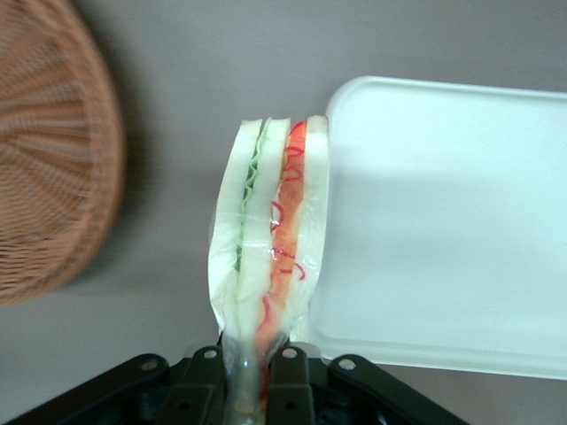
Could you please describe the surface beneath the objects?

A plain grey surface

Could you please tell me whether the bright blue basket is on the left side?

There is a basket on the left, but it is brown rather than bright blue.

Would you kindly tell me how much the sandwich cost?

I'm sorry, but I can't tell the sandwich's price from the photo.

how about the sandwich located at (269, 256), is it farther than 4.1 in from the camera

yes

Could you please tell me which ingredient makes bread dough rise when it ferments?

Yeast

